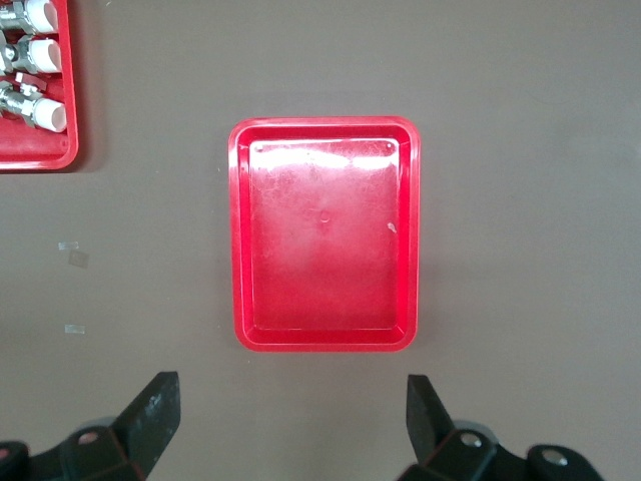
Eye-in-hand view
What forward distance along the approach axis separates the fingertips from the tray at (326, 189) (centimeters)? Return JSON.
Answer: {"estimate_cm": 42}
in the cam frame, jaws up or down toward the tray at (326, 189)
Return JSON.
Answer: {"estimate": "up"}
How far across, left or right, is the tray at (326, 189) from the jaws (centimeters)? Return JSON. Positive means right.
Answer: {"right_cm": 2}
